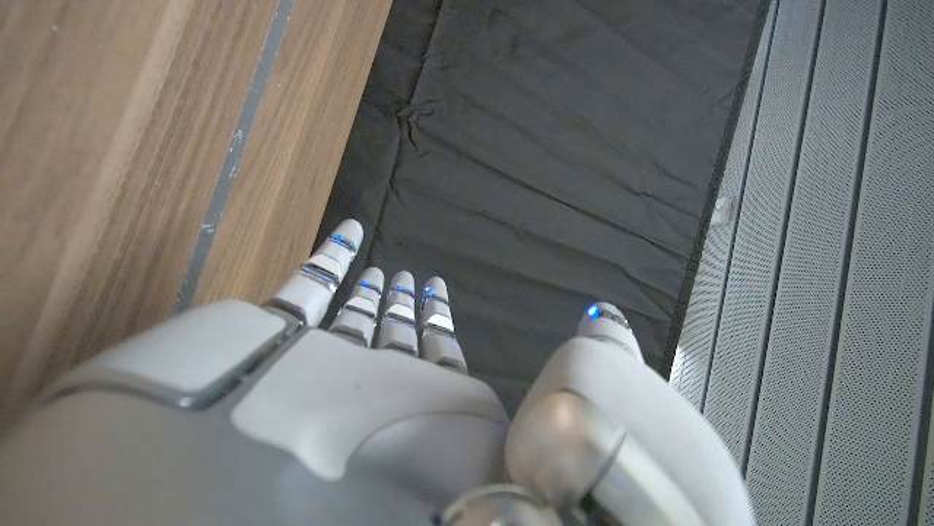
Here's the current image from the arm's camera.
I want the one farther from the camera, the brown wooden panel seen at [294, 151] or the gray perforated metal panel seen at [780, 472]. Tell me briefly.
I'd go with the gray perforated metal panel.
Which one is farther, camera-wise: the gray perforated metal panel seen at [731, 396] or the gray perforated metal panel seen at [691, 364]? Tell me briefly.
I'd go with the gray perforated metal panel seen at [691, 364].
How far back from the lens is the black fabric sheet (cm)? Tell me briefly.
70.9 cm or so.
